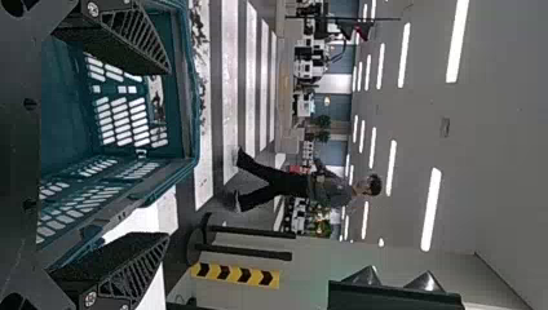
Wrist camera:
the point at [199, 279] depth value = 2.48 meters.
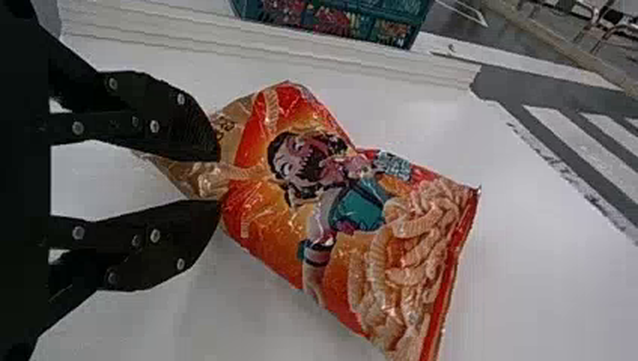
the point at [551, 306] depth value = 0.28 meters.
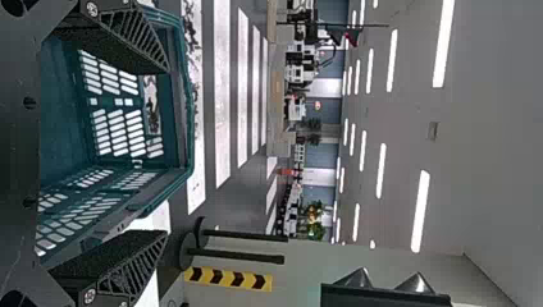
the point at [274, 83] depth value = 6.84 meters.
